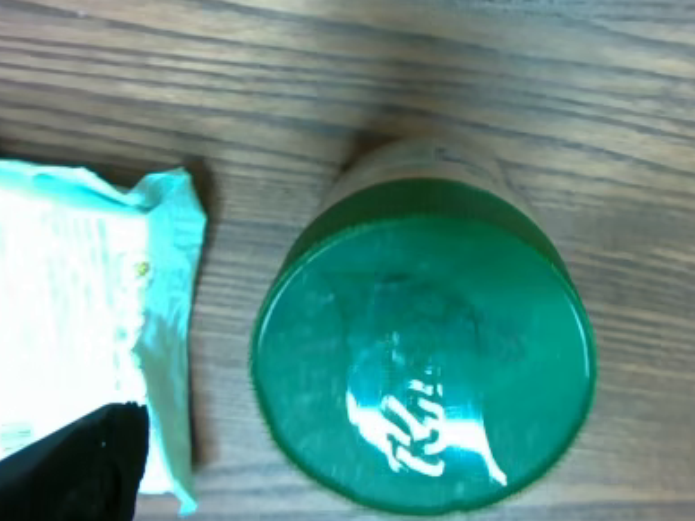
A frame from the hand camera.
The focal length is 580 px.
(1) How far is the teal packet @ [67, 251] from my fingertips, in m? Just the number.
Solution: 0.125
